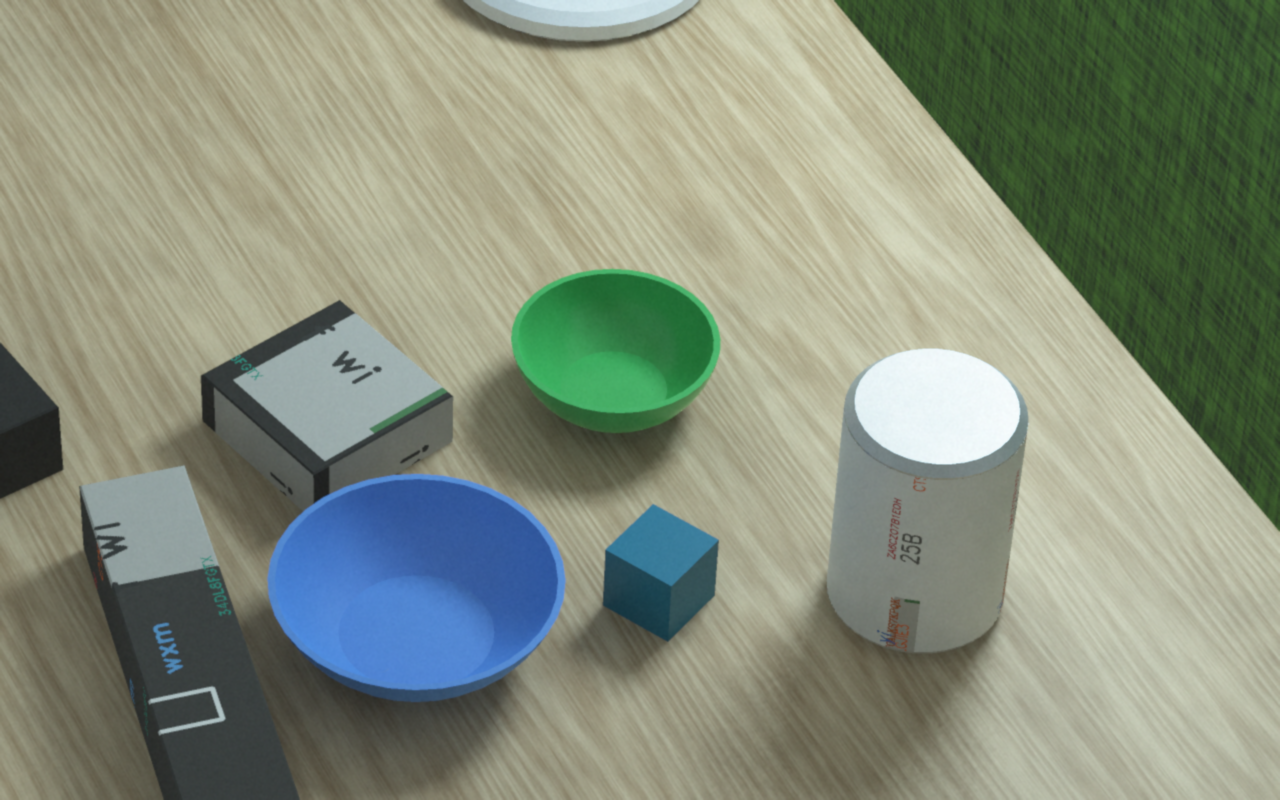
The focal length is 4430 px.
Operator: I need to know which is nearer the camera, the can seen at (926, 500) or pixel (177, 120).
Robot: can seen at (926, 500)
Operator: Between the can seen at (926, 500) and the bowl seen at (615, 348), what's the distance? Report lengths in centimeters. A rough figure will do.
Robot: 23
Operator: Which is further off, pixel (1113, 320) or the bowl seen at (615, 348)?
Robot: pixel (1113, 320)
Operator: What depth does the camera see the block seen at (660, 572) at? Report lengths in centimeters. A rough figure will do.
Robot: 181
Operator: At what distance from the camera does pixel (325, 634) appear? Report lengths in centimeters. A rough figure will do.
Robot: 181
